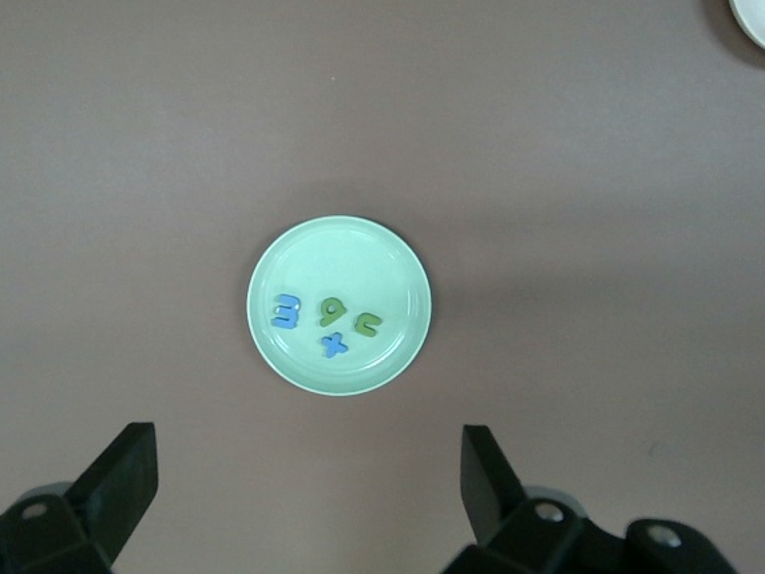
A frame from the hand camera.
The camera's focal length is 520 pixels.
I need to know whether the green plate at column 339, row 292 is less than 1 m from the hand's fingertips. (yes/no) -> yes
